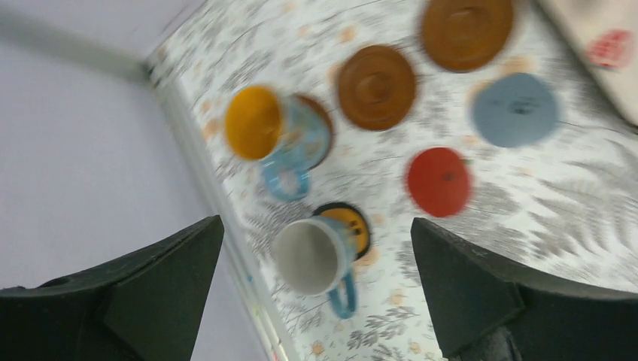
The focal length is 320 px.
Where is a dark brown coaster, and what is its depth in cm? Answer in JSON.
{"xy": [378, 79], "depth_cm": 41.3}
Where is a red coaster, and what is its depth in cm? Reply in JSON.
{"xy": [437, 177], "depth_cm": 39.2}
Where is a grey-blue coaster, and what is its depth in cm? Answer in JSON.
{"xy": [514, 107], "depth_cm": 36.2}
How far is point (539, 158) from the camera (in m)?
0.353
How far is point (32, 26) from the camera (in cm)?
43.9
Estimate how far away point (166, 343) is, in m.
0.096
